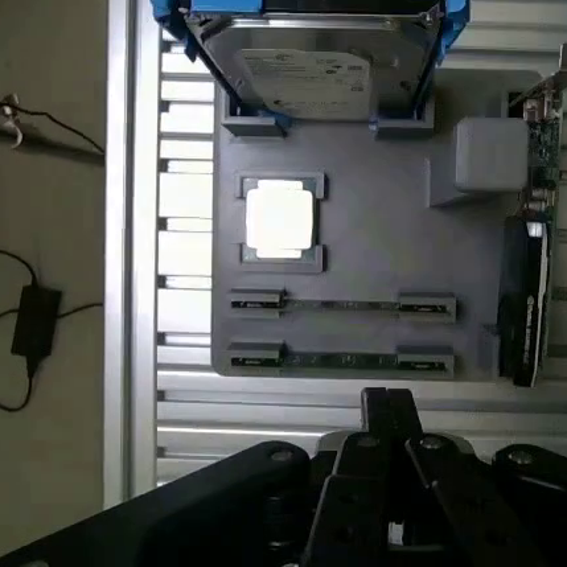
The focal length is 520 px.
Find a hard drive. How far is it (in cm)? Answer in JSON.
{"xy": [302, 45], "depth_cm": 21.5}
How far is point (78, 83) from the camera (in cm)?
120.3
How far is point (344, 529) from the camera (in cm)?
7.6
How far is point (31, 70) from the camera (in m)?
1.208
